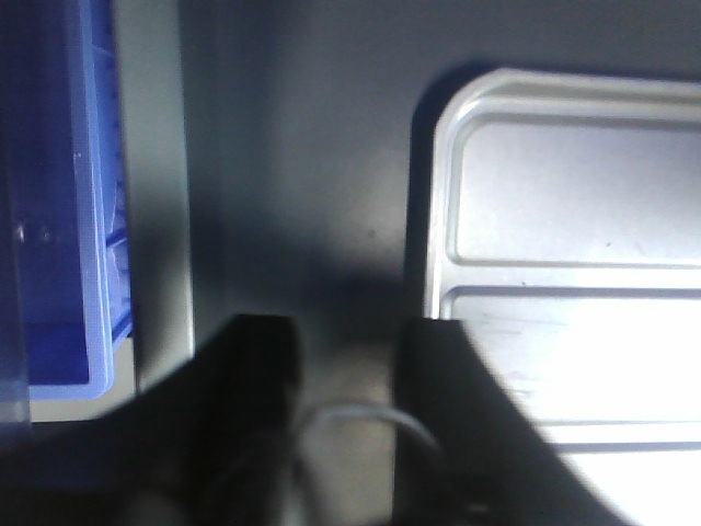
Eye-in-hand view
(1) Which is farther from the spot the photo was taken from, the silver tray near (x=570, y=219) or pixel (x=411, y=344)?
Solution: It's the silver tray near (x=570, y=219).
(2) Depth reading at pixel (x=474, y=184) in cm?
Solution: Depth: 13.4 cm.
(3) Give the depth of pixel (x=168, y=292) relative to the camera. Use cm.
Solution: I'd say 13.3 cm.
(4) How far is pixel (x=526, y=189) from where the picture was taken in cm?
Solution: Depth: 13.6 cm.
